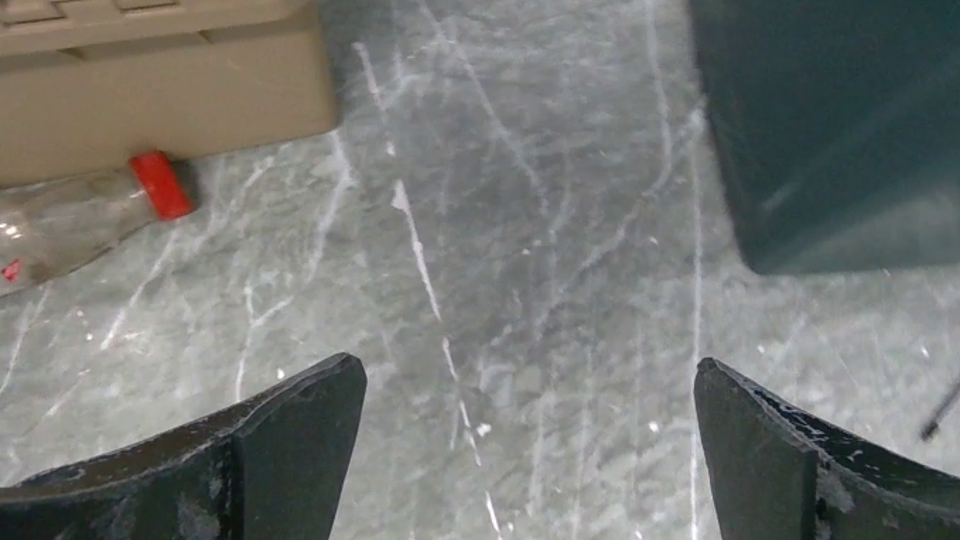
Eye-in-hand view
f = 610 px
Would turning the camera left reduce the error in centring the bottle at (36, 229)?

yes

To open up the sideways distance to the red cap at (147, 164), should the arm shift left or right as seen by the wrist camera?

right

